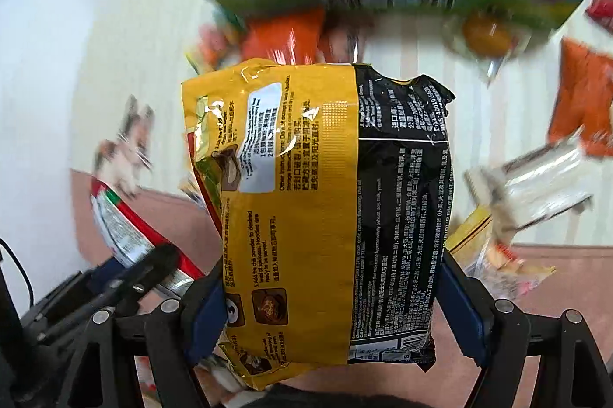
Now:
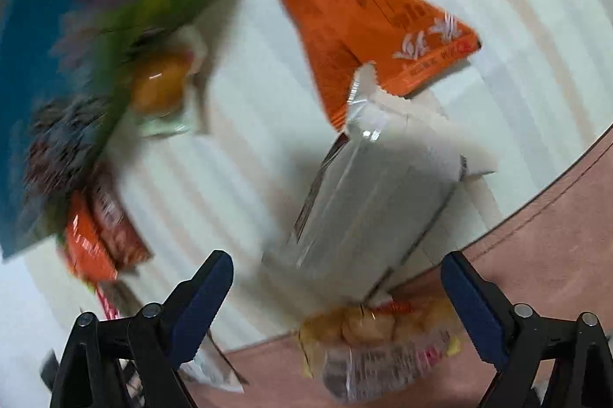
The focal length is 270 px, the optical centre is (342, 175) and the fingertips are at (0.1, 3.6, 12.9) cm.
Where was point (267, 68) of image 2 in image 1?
[538, 89]
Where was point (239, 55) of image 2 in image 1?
[530, 67]
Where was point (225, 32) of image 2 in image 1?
[529, 50]
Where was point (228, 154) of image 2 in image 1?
[490, 106]
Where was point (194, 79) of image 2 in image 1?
[508, 56]
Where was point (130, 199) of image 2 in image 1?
[371, 60]
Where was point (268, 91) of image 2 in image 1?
[532, 99]
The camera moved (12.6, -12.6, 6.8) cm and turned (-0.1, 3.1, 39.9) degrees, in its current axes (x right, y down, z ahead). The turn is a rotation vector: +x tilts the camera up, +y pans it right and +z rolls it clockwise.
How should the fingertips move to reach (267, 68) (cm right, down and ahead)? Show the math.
In image 1: (538, 89)
Lens distortion: too large to triangulate
Estimated depth ≈ 14.1 cm
Right of the camera ≈ -4.3 cm
Down from the camera ≈ -6.1 cm
Offset = (right, down, depth) − fingertips = (-4.3, -6.1, 14.1) − (0.1, 3.6, 12.9) = (-4.4, -9.7, 1.2) cm
Between the fingers? no
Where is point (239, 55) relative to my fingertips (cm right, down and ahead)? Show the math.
In image 1: (530, 67)
Lens distortion: too large to triangulate
Estimated depth ≈ 14.1 cm
Right of the camera ≈ -6.2 cm
Down from the camera ≈ -7.2 cm
Offset = (right, down, depth) − fingertips = (-6.2, -7.2, 14.1) − (0.1, 3.6, 12.9) = (-6.3, -10.8, 1.2) cm
Between the fingers? no
